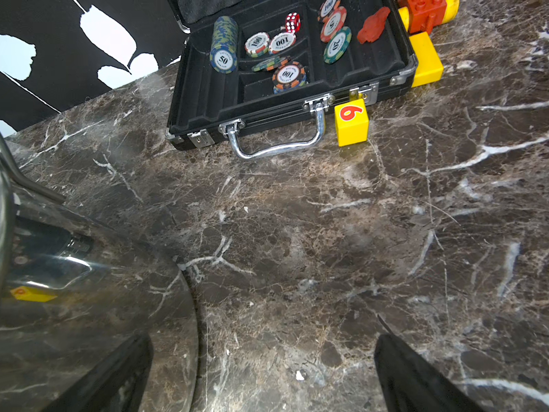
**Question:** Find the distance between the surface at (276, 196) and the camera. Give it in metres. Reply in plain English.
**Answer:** The camera depth at the surface at (276, 196) is 0.251 meters.

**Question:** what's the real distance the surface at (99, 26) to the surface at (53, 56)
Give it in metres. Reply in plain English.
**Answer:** The 3D distance between the surface at (99, 26) and the surface at (53, 56) comes to 0.124 meters.

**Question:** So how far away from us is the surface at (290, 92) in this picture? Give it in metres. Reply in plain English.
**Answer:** The range from the camera to the surface at (290, 92) is 0.247 meters.

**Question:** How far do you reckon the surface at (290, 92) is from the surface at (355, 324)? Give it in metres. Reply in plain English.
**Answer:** The real-world distance between the surface at (290, 92) and the surface at (355, 324) is approximately 0.215 meters.

